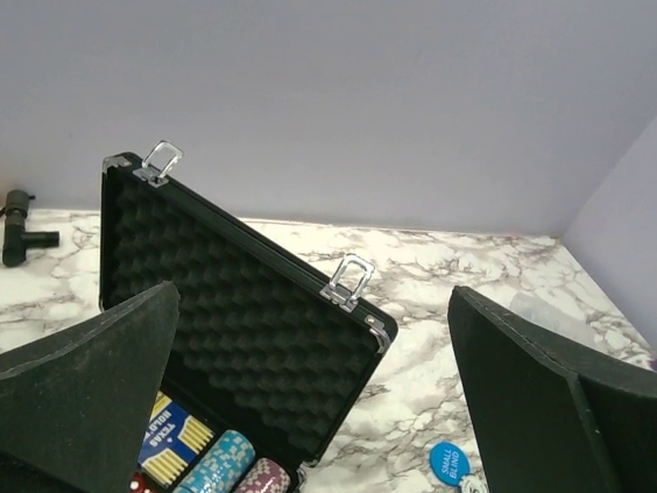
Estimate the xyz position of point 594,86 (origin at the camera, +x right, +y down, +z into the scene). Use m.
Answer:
(0.448, -0.269, 0.754)

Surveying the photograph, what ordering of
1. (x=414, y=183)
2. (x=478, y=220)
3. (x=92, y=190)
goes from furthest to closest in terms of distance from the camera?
(x=478, y=220) > (x=414, y=183) > (x=92, y=190)

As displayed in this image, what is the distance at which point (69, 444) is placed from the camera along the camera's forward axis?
0.091 meters

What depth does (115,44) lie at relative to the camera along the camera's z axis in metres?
0.541

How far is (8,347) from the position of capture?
0.500 meters

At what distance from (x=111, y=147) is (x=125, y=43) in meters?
0.151

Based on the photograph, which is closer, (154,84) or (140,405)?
(140,405)

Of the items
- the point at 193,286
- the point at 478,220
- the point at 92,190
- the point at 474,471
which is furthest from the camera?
the point at 478,220

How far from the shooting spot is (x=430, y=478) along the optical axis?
523mm

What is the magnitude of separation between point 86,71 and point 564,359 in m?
0.626

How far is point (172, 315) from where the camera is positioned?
0.150m

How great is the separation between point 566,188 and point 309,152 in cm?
56.1

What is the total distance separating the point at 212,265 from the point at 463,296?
0.995ft

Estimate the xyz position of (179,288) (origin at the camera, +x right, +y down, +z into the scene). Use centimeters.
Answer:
(-14.4, 4.1, 44.4)

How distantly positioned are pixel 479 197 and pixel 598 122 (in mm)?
246

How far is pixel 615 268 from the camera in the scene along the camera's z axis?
0.914m

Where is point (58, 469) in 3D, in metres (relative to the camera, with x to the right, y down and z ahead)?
(-0.052, 0.043, 0.088)

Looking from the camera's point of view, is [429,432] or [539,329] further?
[429,432]

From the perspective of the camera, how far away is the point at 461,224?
92.2 centimetres

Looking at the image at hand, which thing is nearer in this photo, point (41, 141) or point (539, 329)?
point (539, 329)

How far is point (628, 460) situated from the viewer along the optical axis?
0.202 feet

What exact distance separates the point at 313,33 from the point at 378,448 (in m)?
0.519

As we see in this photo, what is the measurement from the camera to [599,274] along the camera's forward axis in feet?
3.100
